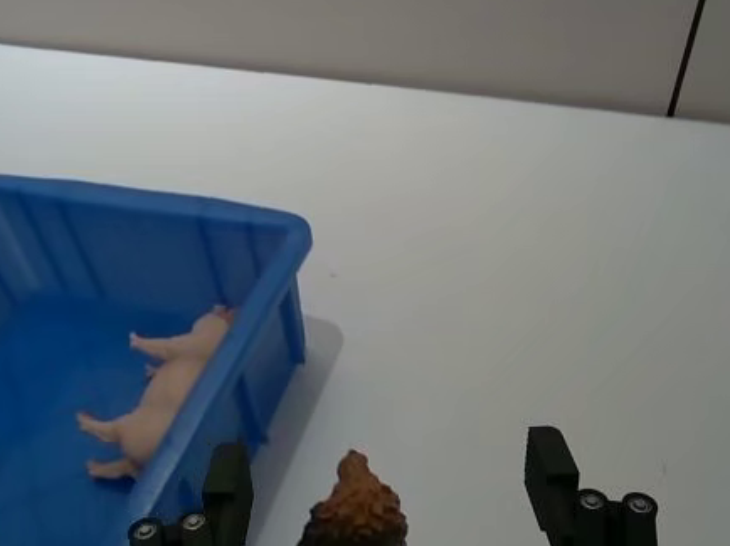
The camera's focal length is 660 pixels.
The brown doll located at (350, 536) vs the pig located at (170, 383), which is nearer the lens?
(A) the pig
(B) the brown doll
B
The spot at pixel (406, 511) vs the spot at pixel (357, 244), which is nearer the lens?
(A) the spot at pixel (406, 511)
(B) the spot at pixel (357, 244)
A
The spot at pixel (288, 447) vs the spot at pixel (411, 210), which is nearer the lens?
(A) the spot at pixel (411, 210)
(B) the spot at pixel (288, 447)
B
Measure the straight-line distance from the pig located at (170, 383) to the brown doll located at (350, 536).
(A) 12 cm
(B) 25 cm
(C) 106 cm
(D) 52 cm
A
Could you estimate how far the spot at pixel (633, 180) is from the camera?
(A) 41 cm
(B) 69 cm
A
distance from camera to the spot at pixel (354, 227)?
(A) 40 cm
(B) 80 cm
(C) 20 cm
A
Camera distance of the spot at pixel (596, 19)?
(A) 44 cm
(B) 83 cm
A
